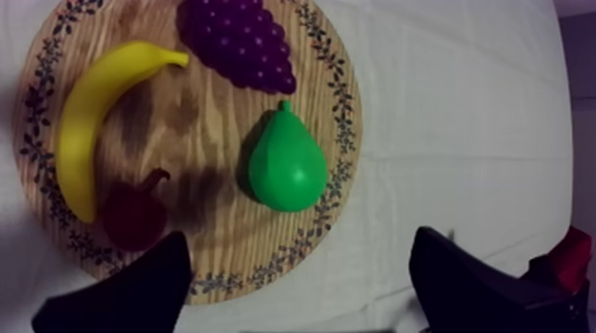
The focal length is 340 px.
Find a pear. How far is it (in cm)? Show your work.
Position in the image: (285, 168)
Edge pixels: (261, 134), (311, 206)
Span in the image = √((311 - 261)² + (206 - 134)²) = 88 px
Actual span ≈ 7.1 cm
Depth = focal length × actual span / span in the image = 340 × 7.1 / 88 = 27.4 cm
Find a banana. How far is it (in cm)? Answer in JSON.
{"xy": [93, 115], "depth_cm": 21.2}
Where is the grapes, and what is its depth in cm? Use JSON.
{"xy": [240, 41], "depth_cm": 25.2}
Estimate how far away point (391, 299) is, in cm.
40.6
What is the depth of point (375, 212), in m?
0.386
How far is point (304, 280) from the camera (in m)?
0.344
